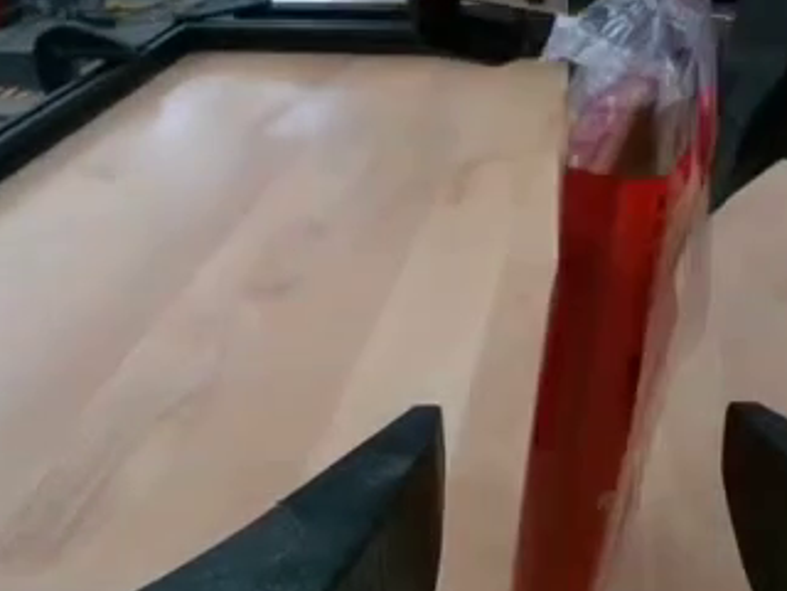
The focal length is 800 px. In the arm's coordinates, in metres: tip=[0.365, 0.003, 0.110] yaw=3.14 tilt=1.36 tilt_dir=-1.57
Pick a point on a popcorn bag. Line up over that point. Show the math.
Popcorn bag: pixel (638, 45)
Where the gripper would land: (589, 450)
Offset right in the picture: about 0.003 m
Offset up in the picture: about -0.003 m
Picture right, in the arm's axes = (cos(yaw), sin(yaw)) = (cos(3.14), sin(3.14)) = (-1.000, 0.002)
Picture up, in the arm's axes = (-sin(yaw), cos(yaw)) = (-0.002, -1.000)
Move = offset right * picture right + offset up * picture up = 0.003 * (-1.000, 0.002) + (-0.003) * (-0.002, -1.000) = (-0.003, 0.003) m
New position = tip + move = (0.365, 0.003) + (-0.003, 0.003) = (0.362, 0.006) m
Length of the move = sqrt((-0.003)^2 + 0.003^2) = 0.004 m
Lined up before moving (within 0.02 m)? 0.004 < 0.02, so yes
